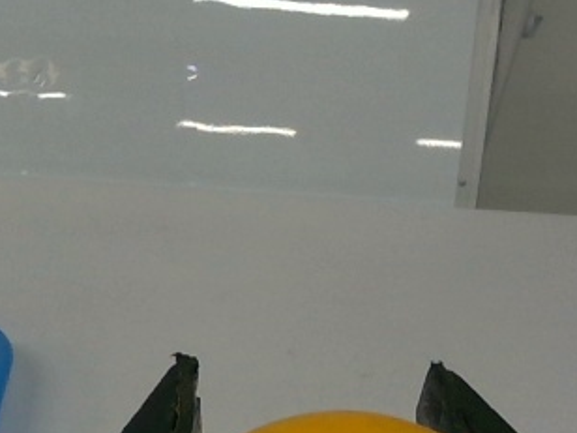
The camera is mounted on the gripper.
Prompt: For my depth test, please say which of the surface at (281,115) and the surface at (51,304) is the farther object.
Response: surface at (281,115)

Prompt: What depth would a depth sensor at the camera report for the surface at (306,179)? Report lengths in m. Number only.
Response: 0.623

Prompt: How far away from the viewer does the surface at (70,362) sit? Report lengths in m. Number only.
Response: 0.413

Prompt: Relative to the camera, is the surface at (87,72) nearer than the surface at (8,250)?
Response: no

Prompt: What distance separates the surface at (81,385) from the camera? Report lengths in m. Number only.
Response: 0.400

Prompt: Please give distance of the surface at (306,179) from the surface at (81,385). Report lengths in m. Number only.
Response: 0.284

